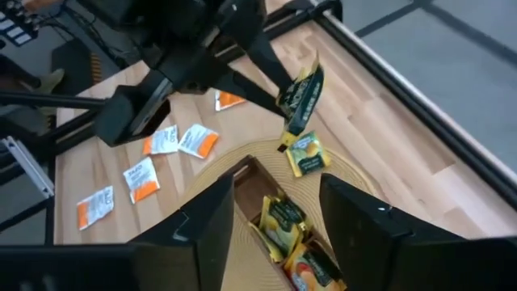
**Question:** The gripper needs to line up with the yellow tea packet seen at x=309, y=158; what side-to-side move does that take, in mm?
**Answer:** right by 82 millimetres

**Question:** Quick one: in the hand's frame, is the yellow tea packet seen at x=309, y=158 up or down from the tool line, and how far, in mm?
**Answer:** down by 134 millimetres

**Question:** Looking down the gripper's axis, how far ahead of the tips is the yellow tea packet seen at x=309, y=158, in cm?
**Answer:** around 33.0 centimetres

